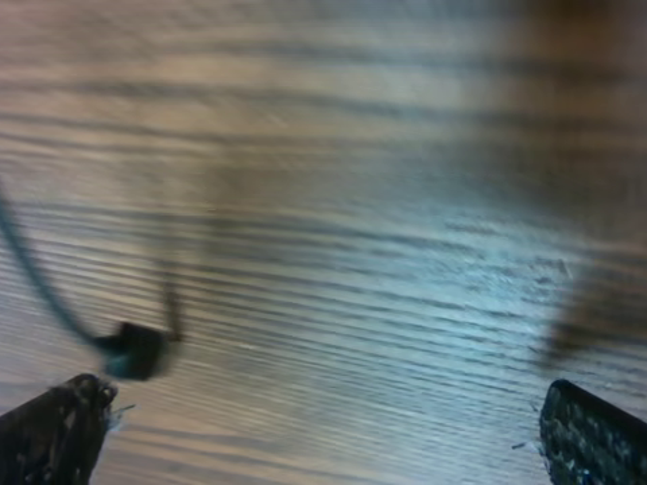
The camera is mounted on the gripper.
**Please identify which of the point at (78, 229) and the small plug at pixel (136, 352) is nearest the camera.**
the point at (78, 229)

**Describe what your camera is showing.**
A blurry close view of a wood-grained surface with a dark cable ending in a small black block at the left, and two dark, worn gripper tips at the bottom corners.

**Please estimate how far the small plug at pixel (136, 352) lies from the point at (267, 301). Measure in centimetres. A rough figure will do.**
approximately 7 cm

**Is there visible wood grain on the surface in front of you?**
Yes, dark grain lines

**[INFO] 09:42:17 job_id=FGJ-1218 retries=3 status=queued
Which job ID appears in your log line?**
FGJ-1218

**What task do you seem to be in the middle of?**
Possibly reaching for a cable's end

